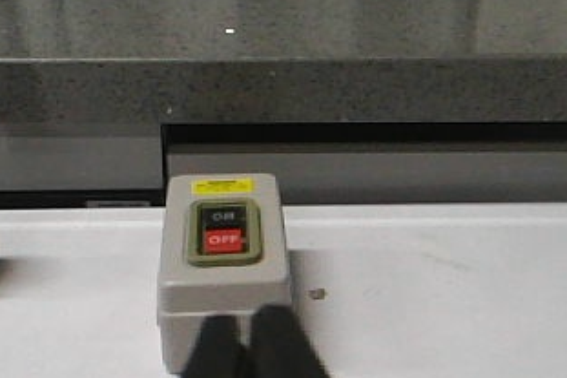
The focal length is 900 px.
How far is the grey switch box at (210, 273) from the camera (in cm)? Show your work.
Actual size ≈ 5.7 cm
Edge pixels: (159, 273), (288, 273)
Size in the image = 288 - 159 = 129 px
Distance = focal length · actual size / size in the image = 900 · 5.7 / 129 = 39.8 cm
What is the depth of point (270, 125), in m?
0.551
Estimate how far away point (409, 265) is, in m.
0.490
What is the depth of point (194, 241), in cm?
41.5
